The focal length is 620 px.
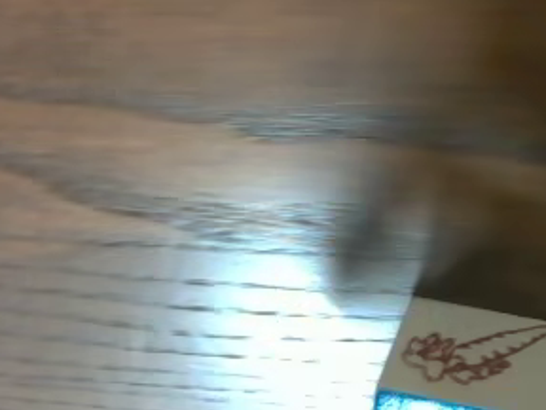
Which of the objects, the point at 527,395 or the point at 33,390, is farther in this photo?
the point at 33,390

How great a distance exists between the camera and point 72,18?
0.386ft

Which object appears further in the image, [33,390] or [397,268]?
[33,390]

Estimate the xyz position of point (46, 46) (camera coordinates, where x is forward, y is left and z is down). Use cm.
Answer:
(12.1, 4.0, -2.8)

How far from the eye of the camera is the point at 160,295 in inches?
5.07

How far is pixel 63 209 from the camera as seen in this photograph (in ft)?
0.430

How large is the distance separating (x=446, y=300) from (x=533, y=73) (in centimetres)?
4.2

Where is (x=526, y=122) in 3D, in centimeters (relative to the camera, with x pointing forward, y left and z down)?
(9.2, -4.0, -1.3)

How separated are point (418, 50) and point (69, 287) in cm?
8.7

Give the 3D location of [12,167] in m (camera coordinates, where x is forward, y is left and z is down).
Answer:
(0.133, 0.050, -0.007)

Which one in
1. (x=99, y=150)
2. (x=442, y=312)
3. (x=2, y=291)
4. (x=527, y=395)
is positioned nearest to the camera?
(x=527, y=395)

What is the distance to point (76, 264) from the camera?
0.440 feet

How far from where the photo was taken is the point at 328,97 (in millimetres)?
104

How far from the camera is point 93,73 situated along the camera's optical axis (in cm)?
11.9

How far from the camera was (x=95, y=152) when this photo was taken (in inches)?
4.89

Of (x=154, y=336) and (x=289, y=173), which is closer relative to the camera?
(x=289, y=173)

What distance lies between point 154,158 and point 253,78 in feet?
0.083

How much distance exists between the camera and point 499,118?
9.4 cm

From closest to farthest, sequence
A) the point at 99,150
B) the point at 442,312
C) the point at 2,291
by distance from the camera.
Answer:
1. the point at 442,312
2. the point at 99,150
3. the point at 2,291

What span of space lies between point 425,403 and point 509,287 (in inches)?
1.24

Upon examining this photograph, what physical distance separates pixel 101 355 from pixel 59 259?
0.074ft

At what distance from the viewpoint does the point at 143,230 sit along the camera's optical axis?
126mm

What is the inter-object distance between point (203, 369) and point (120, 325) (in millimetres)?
20
